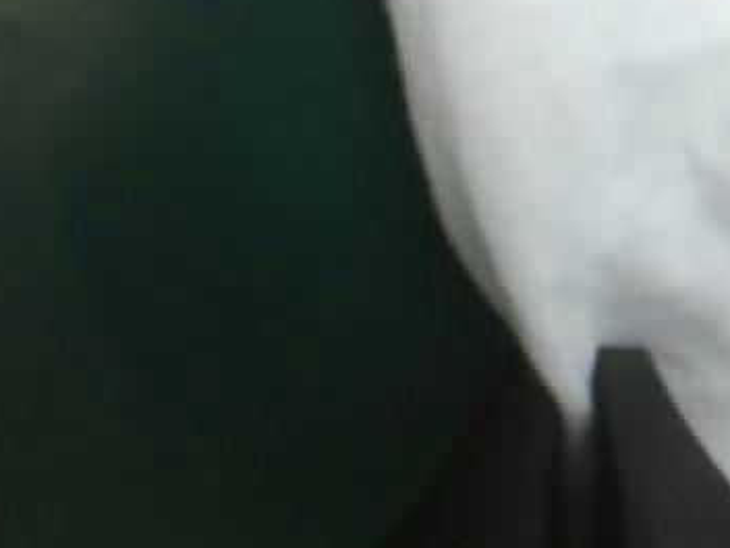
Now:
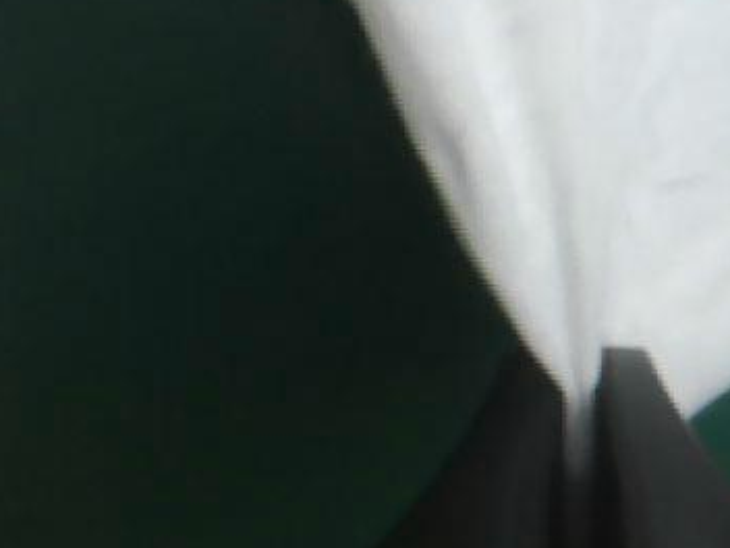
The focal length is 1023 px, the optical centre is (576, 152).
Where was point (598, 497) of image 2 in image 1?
on the gripper
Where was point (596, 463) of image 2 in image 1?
on the gripper
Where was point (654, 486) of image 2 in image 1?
on the gripper
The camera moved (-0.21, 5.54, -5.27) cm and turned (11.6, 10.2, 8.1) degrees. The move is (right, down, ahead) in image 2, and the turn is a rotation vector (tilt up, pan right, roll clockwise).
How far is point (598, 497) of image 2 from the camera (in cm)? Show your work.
Same point in image 1: it moves with the camera, so can't triangulate
Depth ≈ 10.0 cm
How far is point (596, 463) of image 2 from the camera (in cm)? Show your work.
Same point in image 1: it moves with the camera, so can't triangulate
Depth ≈ 10.1 cm
